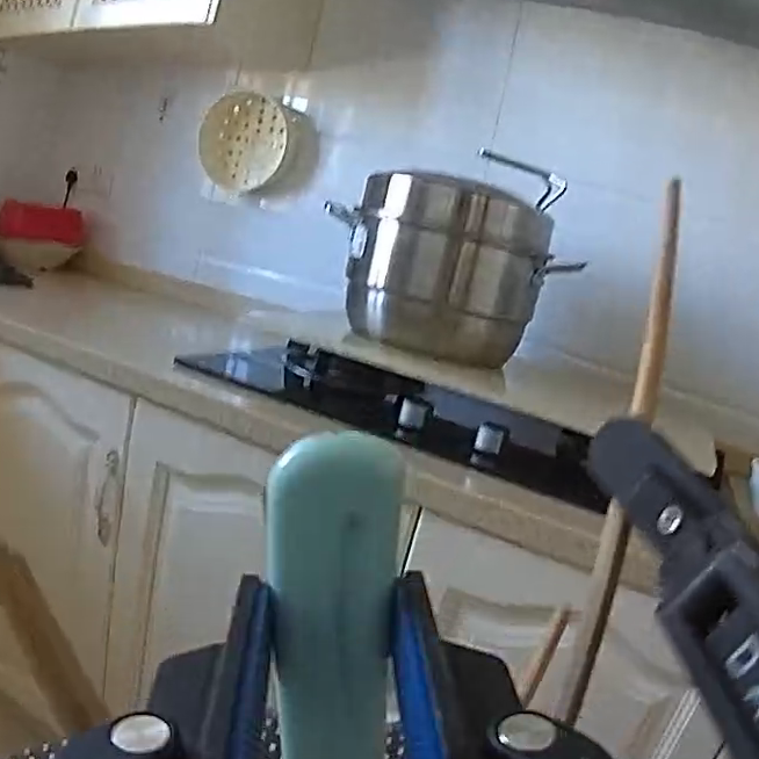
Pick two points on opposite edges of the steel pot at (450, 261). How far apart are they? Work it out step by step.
Physical size ~ 28.7 cm
Opposite edges: (347, 289), (549, 246)
Size in pixels = sqrt((549 - 347)**2 + (289 - 246)**2) = 207 px
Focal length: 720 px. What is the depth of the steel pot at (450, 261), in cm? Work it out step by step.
Distance from the camera = focal length * physical size / size in pixels = 720 * 28.7 / 207 = 99.8 cm
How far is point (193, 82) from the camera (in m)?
1.490
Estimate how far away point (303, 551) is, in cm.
11.3
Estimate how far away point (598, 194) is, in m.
1.129
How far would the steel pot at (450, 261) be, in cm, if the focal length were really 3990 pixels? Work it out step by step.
Distance from the camera = focal length * physical size / size in pixels = 3990 * 28.7 / 207 = 553.2 cm
